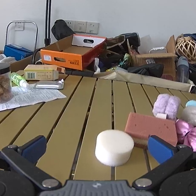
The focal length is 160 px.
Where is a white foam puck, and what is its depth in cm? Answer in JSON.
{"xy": [114, 150], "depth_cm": 22.5}
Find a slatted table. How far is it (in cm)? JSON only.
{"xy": [64, 117], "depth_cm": 35.0}
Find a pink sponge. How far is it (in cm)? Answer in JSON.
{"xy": [151, 129], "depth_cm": 27.9}
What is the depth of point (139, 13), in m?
1.003
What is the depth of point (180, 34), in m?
1.020
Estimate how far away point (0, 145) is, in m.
0.232
